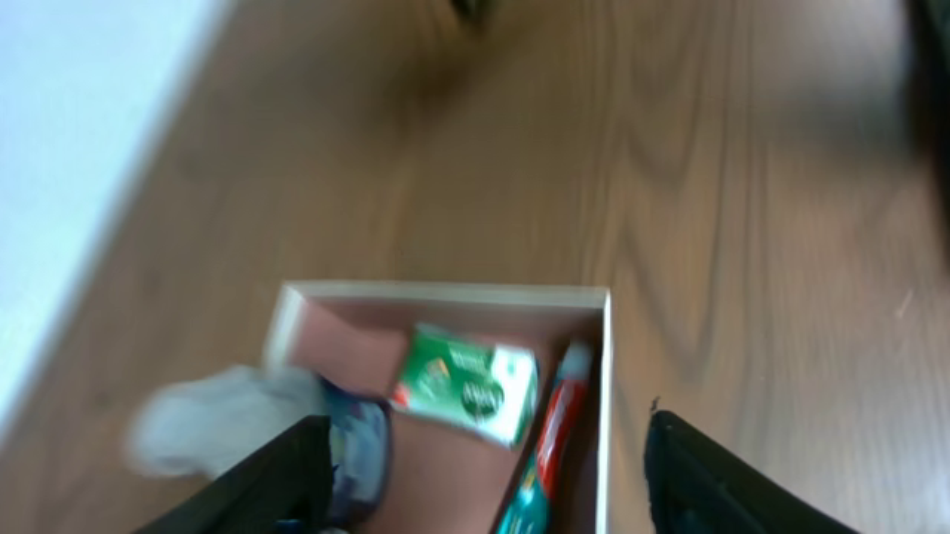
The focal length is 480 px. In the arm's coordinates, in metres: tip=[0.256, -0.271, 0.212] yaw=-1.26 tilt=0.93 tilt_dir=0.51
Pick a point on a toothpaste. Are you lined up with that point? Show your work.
Toothpaste: at (536, 491)
Spot straight below the gripper: (571, 478)
Offset right in the picture: about -0.019 m
Offset up in the picture: about -0.007 m
Picture right, in the arm's axes = (cos(yaw), sin(yaw)) = (cos(-1.26), sin(-1.26)) = (0.306, -0.952)
Picture up, in the arm's axes = (-sin(yaw), cos(yaw)) = (0.952, 0.306)
Move = offset right * picture right + offset up * picture up = -0.019 * (0.306, -0.952) + (-0.007) * (0.952, 0.306) = (-0.012, 0.016) m
Goal = tip + move = (0.256, -0.271) + (-0.012, 0.016) = (0.244, -0.255) m
Length of the move = sqrt((-0.012)^2 + 0.016^2) = 0.02000 m
Lined up (within 0.02 m)? 0.02000 >= 0.02, so no
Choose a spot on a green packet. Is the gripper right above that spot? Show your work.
Green packet: at (466, 386)
Spot straight below the gripper: (571, 478)
Offset right in the picture: about -0.060 m
Offset up in the picture: about 0.053 m
Picture right, in the arm's axes = (cos(yaw), sin(yaw)) = (cos(-1.26), sin(-1.26)) = (0.306, -0.952)
Picture up, in the arm's axes = (-sin(yaw), cos(yaw)) = (0.952, 0.306)
Move = offset right * picture right + offset up * picture up = -0.060 * (0.306, -0.952) + 0.053 * (0.952, 0.306) = (0.032, 0.073) m
Goal = tip + move = (0.256, -0.271) + (0.032, 0.073) = (0.288, -0.198) m
Length of the move = sqrt(0.032^2 + 0.073^2) = 0.080 m
Lined up (within 0.02 m)? 0.080 >= 0.02, so no
